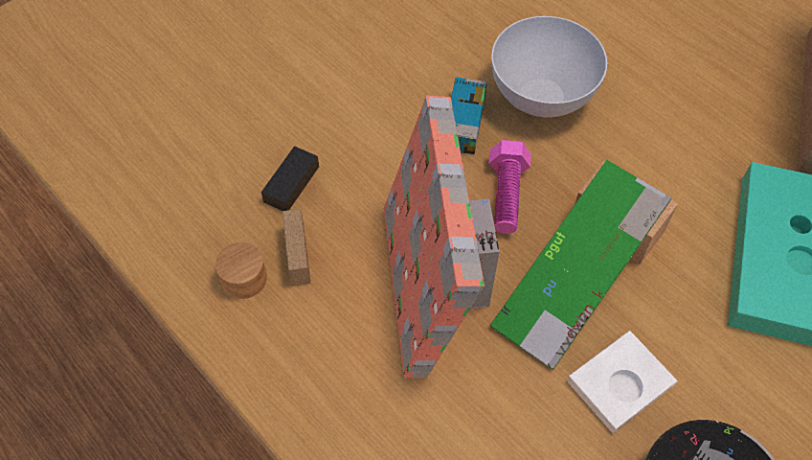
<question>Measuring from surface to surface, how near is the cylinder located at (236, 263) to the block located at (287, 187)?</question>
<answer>5 centimeters</answer>
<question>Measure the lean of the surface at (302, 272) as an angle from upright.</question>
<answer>2°</answer>
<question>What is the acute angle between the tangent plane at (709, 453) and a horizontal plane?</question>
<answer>44°</answer>
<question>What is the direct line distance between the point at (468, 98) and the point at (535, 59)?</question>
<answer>9 centimeters</answer>
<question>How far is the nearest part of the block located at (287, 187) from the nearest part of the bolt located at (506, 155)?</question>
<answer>15 centimeters</answer>
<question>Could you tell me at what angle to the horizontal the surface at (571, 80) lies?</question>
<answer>44°</answer>
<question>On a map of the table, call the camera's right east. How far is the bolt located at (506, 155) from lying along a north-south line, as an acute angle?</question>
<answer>6°</answer>
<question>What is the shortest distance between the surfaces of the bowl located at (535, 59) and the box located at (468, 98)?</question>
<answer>1 centimeter</answer>
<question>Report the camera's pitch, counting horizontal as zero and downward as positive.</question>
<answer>59°</answer>
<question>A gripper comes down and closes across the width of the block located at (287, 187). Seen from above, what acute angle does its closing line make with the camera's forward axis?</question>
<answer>63°</answer>
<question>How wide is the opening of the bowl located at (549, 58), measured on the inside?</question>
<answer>10 centimeters</answer>
